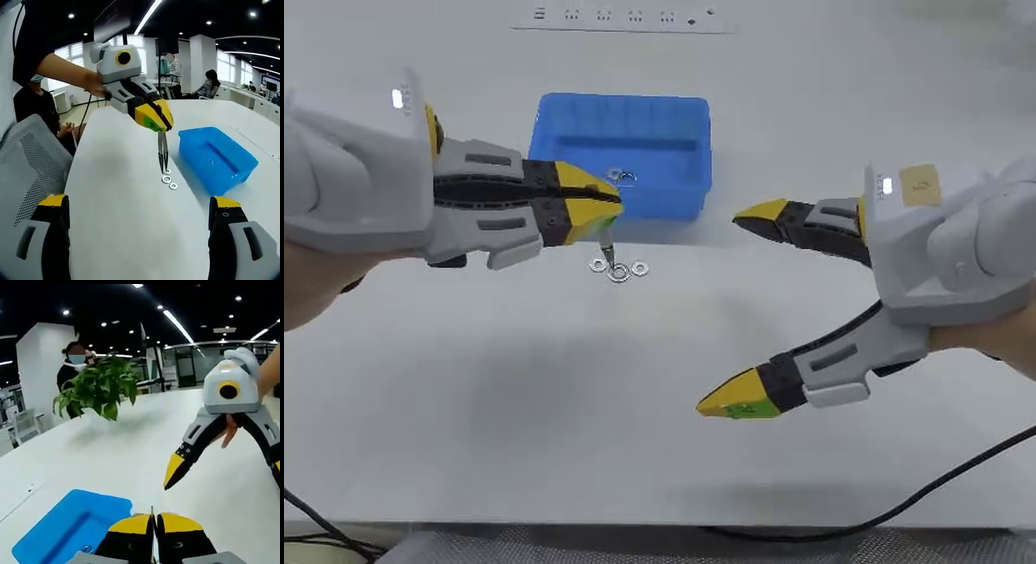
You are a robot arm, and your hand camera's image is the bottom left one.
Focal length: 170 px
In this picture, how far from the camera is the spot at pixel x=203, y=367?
5.35 m.

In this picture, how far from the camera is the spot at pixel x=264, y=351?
4.45 m.

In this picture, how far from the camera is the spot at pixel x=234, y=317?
3.74 m.

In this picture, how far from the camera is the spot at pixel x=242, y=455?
0.36 m.

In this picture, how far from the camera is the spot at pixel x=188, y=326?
4.56 m.

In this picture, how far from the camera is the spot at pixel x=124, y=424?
0.82 m.

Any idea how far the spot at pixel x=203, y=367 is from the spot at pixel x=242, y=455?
5.71 m.

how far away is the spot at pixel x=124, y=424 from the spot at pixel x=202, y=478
0.56 m.

